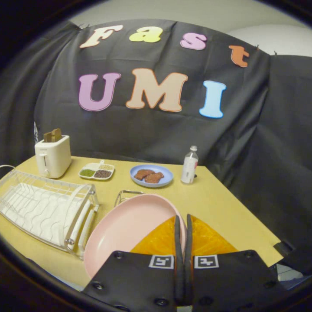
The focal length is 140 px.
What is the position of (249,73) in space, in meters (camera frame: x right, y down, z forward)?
(0.691, -0.787, 0.771)

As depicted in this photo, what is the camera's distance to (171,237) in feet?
0.318

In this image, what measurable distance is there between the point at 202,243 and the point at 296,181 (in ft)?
3.025

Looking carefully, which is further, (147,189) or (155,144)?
(155,144)

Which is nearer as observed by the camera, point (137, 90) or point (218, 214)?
point (218, 214)

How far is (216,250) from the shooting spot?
6.9cm

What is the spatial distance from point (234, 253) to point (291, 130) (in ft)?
3.389

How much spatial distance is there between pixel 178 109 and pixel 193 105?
113 mm

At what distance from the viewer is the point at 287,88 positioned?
1.938ft

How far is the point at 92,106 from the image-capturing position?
830 millimetres

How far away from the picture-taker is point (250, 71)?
2.495 ft

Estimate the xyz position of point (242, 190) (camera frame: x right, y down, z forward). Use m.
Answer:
(0.677, 0.318, 0.953)

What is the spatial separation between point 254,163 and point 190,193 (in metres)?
0.668

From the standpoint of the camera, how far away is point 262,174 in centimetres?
79.7

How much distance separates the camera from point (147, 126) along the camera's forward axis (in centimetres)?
89.8

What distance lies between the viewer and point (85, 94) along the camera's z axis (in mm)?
796

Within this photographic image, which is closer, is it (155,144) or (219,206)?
(219,206)
